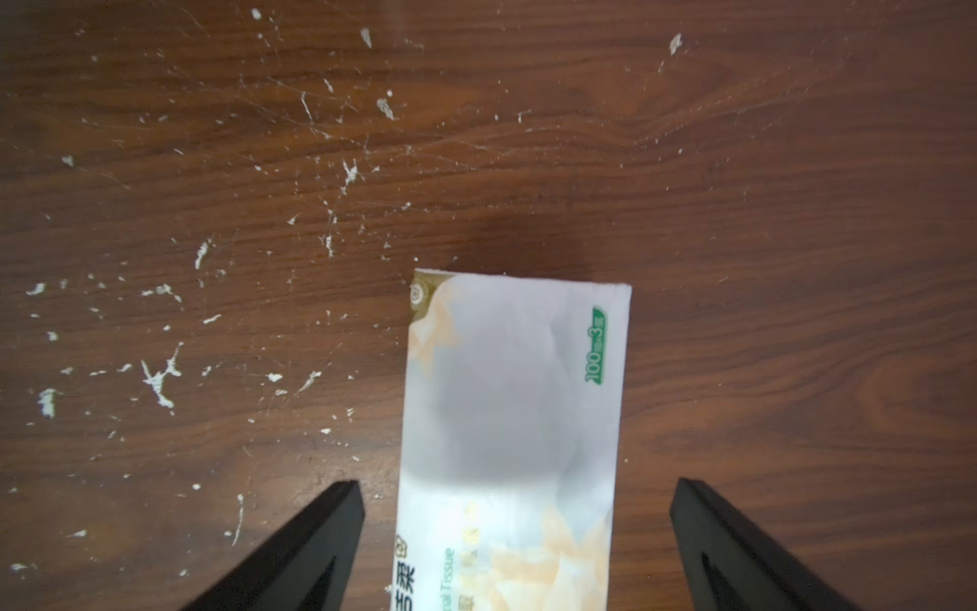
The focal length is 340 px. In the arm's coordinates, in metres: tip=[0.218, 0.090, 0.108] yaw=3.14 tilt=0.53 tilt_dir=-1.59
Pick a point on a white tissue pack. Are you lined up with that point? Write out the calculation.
White tissue pack: pixel (513, 344)
Going straight down, the gripper lands at: (502, 452)
Gap right in the image: about 0.004 m
Gap up in the image: about 0.039 m
Image right, in the arm's axes = (cos(yaw), sin(yaw)) = (cos(3.14), sin(3.14)) = (-1.000, 0.002)
Image up, in the arm's axes = (-sin(yaw), cos(yaw)) = (-0.002, -1.000)
Move = gap right * image right + gap up * image up = 0.004 * (-1.000, 0.002) + 0.039 * (-0.002, -1.000) = (-0.004, -0.039) m
Target = tip + move = (0.218, 0.090) + (-0.004, -0.039) = (0.214, 0.051) m
Distance to move = sqrt((-0.004)^2 + (-0.039)^2) = 0.039 m
Lined up (within 0.02 m)? 0.039 >= 0.02, so no
